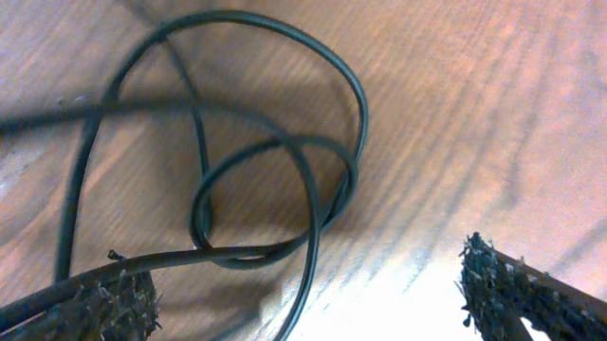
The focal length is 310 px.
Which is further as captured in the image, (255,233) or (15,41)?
(15,41)

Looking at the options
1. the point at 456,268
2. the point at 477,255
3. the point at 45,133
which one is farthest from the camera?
the point at 45,133

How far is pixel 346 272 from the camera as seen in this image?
0.16 m

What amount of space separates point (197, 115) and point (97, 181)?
0.226 feet

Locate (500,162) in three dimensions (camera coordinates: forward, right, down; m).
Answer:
(0.158, 0.103, -0.004)

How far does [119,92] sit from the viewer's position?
178 mm

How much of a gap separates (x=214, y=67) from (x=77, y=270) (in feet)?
0.45

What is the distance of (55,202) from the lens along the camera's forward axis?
0.17 meters

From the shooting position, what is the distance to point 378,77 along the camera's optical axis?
0.548 feet

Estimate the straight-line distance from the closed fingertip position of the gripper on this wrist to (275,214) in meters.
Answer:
0.07

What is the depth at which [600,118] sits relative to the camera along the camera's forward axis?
0.16 m

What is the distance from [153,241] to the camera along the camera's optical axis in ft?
0.55

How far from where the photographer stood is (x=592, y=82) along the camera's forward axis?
15.9 cm

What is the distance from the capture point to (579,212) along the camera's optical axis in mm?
153

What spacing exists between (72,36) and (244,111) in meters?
0.12

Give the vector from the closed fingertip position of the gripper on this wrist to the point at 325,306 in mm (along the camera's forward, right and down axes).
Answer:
(62, 13, 35)

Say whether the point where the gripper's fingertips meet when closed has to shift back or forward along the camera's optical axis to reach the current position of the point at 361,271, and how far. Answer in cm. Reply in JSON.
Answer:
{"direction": "forward", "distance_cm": 6.3}

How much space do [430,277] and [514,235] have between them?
0.05 metres

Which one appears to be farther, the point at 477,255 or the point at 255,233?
the point at 255,233

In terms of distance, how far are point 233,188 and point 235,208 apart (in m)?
0.01

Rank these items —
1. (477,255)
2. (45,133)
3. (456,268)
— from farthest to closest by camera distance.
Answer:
(45,133)
(456,268)
(477,255)

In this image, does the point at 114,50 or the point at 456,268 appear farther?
the point at 114,50

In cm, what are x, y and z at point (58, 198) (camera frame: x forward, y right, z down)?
(17.4, -13.8, 1.7)

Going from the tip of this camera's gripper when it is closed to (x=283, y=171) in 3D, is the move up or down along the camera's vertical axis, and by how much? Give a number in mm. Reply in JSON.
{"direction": "up", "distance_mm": 33}

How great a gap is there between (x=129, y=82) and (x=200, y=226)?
94 mm

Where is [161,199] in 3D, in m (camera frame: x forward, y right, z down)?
(0.170, -0.077, 0.017)

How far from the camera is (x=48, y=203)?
0.17 meters
